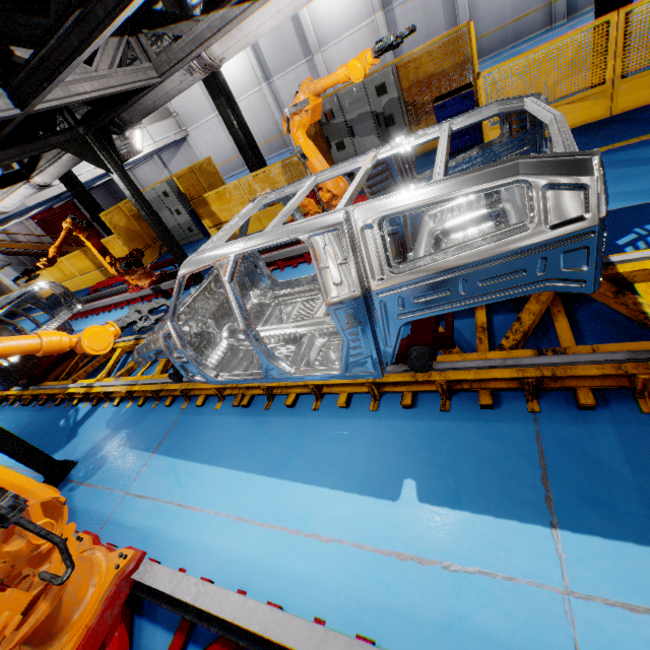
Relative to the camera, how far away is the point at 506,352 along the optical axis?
2721 millimetres

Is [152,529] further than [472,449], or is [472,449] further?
[152,529]

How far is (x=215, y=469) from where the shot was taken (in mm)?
3346

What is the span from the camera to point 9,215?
604 inches

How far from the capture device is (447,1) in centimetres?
1673

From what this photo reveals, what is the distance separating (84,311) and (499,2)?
23.4 meters

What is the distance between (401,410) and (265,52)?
1002 inches

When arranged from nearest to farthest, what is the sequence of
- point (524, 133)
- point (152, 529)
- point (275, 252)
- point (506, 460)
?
point (506, 460) < point (524, 133) < point (152, 529) < point (275, 252)

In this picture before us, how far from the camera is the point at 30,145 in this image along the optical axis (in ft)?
15.5

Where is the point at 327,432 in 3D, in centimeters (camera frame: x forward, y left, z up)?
(313, -2, -103)

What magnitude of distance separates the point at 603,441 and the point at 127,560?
3439mm

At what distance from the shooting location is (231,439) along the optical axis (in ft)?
11.8

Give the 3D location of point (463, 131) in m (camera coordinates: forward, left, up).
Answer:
(7.23, -3.09, 4.31)

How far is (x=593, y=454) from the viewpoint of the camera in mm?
2125

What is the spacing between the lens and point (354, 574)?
216cm

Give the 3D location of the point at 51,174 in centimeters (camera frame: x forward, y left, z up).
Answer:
(634, 534, 294)

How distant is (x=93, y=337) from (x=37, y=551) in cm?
148

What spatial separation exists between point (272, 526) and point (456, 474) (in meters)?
1.51

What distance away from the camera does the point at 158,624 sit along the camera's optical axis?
243cm

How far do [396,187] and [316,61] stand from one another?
72.6 feet

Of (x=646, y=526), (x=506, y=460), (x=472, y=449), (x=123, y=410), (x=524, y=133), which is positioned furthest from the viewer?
(x=123, y=410)

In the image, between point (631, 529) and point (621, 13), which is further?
point (621, 13)

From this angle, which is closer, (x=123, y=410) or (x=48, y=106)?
(x=48, y=106)
